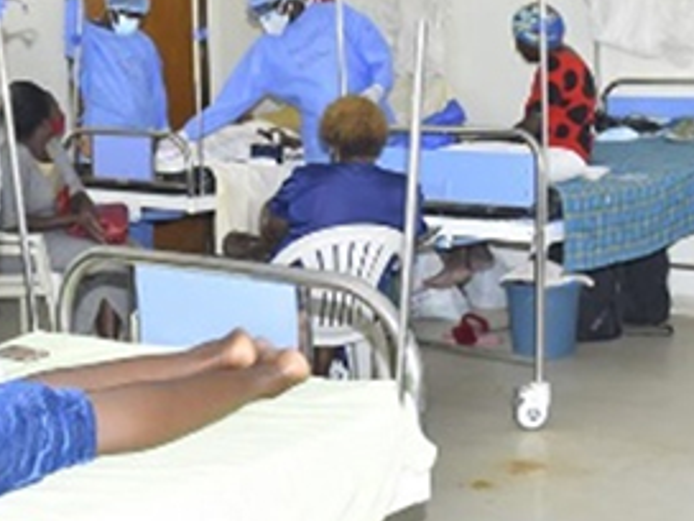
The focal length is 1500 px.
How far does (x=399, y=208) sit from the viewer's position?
4.42 meters

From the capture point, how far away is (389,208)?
14.3 feet

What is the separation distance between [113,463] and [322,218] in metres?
2.32

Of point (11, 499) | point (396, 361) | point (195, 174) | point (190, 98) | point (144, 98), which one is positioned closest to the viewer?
point (11, 499)

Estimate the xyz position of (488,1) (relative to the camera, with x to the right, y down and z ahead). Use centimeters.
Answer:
(68, -126, 744)

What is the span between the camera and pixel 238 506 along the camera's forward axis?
1994 millimetres

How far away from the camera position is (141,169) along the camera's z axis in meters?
5.72

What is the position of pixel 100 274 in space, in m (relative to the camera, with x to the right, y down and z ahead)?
(-0.81, 0.05, 4.85)

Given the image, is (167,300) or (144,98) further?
(144,98)

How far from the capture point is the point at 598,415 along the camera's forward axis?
5082 millimetres

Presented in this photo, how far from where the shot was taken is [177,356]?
2.34m

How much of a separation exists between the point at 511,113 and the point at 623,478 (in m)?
3.33

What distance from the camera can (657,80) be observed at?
22.4 feet

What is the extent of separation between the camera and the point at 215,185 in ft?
17.9

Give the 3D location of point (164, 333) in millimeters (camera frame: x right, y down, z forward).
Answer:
(-360, 143, 2931)

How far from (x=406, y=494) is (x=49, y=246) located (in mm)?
2734

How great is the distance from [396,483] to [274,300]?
0.54 m

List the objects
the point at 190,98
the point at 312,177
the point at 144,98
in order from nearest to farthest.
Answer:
1. the point at 312,177
2. the point at 144,98
3. the point at 190,98

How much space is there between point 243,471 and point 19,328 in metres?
4.56

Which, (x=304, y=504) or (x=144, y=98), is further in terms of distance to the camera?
(x=144, y=98)

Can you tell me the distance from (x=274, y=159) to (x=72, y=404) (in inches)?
154

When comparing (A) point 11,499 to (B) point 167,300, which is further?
(B) point 167,300

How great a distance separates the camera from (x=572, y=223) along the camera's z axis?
4842 mm
